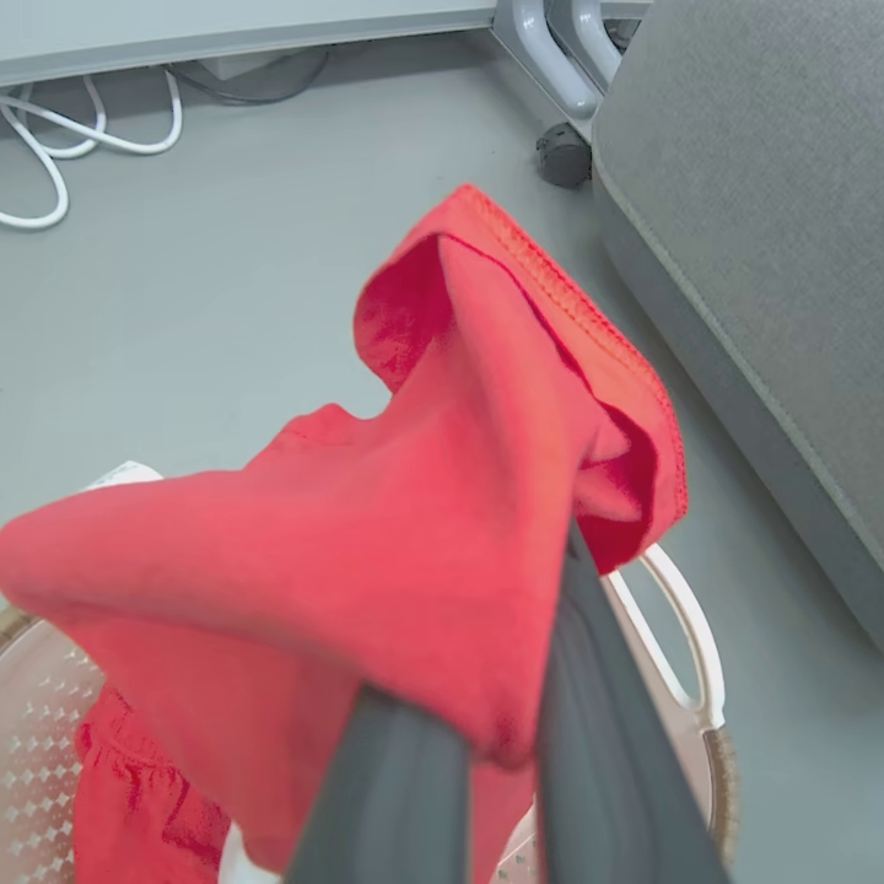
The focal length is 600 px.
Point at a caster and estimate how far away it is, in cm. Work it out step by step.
Position in the image: (562, 155)
Edges: (564, 124), (564, 188)
Size in pixels = 188 - 124 = 64 px
Real size: about 6.3 cm
Distance from the camera = focal length * real size / size in pixels = 600 * 6.3 / 64 = 59.1 cm
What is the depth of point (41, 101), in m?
0.503
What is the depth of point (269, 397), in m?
0.455
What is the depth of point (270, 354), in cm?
47.1
